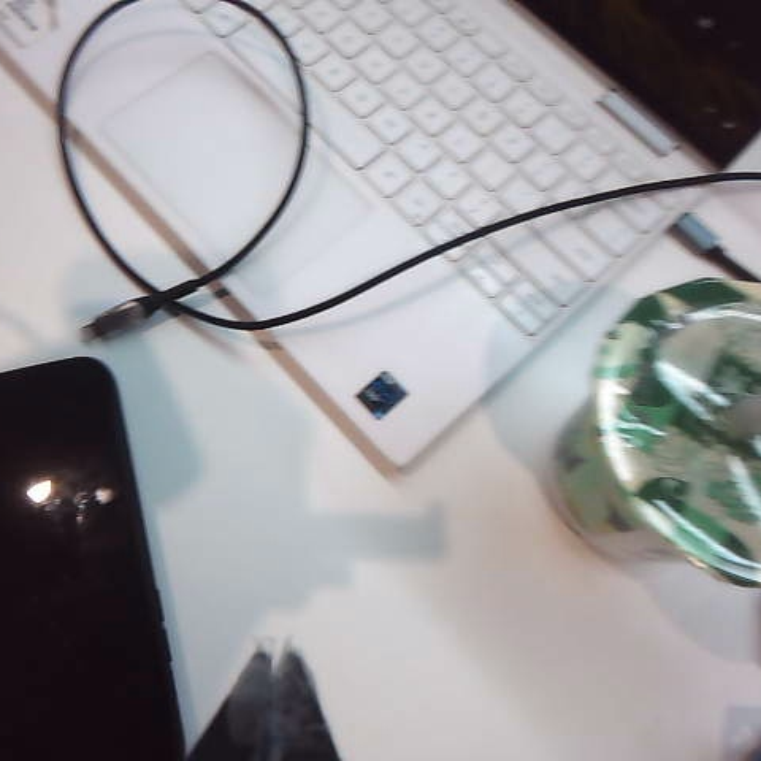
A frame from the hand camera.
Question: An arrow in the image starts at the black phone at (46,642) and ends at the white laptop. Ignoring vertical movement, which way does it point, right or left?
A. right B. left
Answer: A

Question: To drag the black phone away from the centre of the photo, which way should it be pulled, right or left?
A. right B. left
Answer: B

